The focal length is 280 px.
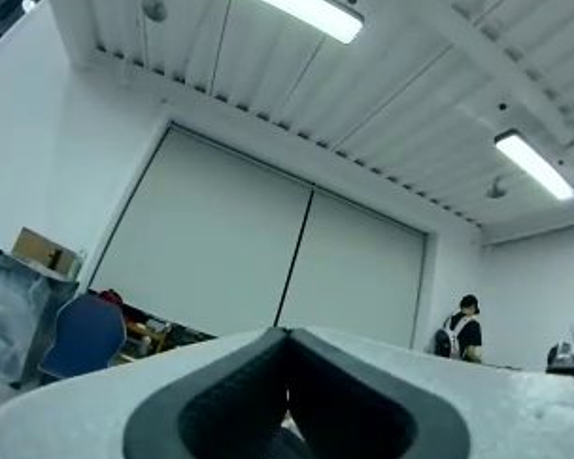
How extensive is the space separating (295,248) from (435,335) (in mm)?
1981

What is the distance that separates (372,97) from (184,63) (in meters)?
1.741

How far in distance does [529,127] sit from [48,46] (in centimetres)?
481.3

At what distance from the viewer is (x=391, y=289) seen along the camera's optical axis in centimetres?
327.0

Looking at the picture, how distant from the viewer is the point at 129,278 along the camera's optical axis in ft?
7.771

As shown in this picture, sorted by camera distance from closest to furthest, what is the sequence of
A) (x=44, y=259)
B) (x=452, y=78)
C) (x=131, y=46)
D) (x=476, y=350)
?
(x=452, y=78)
(x=44, y=259)
(x=131, y=46)
(x=476, y=350)

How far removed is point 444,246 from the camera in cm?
343.2

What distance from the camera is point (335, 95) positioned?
2.196 meters

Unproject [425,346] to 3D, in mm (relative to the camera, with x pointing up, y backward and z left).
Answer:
(-1384, -3050, -1581)

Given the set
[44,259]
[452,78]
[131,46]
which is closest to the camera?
[452,78]

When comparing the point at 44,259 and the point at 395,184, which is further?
the point at 395,184

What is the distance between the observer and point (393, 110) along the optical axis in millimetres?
2166

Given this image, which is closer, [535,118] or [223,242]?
[535,118]

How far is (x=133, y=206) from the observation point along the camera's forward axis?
248.8cm

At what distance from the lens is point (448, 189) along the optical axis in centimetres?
304.9

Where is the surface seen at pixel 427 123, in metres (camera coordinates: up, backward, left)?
(0.886, -2.190, -1.223)

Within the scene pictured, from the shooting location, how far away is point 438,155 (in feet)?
8.314

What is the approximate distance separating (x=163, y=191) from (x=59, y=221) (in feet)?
3.222

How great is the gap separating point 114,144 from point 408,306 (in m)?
3.667

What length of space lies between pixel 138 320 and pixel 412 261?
3.132 m

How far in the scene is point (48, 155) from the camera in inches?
81.74

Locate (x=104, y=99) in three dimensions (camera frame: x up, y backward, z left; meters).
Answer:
(1.248, -2.341, 1.827)

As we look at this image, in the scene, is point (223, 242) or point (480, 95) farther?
point (223, 242)
